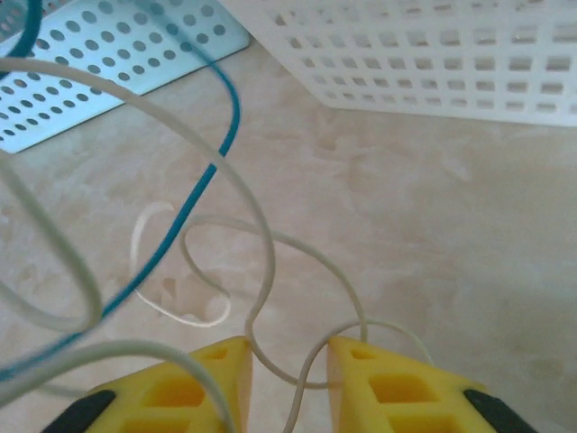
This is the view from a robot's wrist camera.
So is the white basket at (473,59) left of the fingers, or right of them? My answer: right.
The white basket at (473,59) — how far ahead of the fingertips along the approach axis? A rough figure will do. Roughly 6 centimeters ahead of the tips.
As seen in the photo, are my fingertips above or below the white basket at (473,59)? In the photo, the fingertips are below the white basket at (473,59).
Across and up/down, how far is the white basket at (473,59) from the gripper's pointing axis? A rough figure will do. Go 6 centimeters right and 7 centimeters up.
